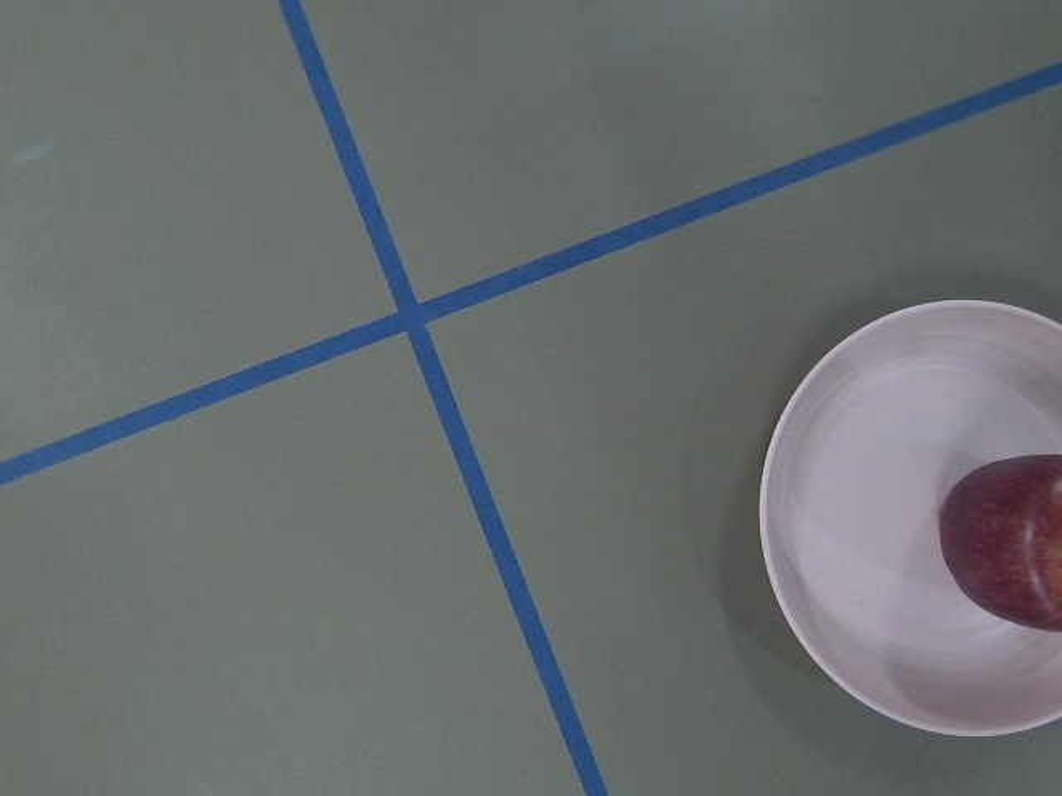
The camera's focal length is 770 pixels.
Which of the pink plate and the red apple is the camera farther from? the pink plate
